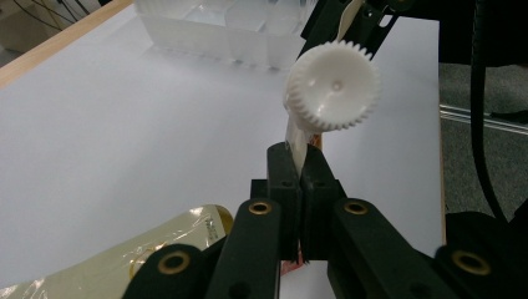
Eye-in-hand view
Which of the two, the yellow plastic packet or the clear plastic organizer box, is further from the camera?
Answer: the clear plastic organizer box
